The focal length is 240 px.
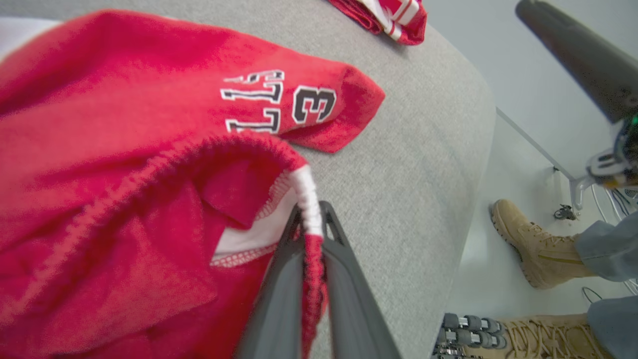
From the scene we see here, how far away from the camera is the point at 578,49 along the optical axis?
102 mm

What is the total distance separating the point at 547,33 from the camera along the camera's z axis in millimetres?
110

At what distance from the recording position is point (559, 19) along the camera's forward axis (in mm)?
105
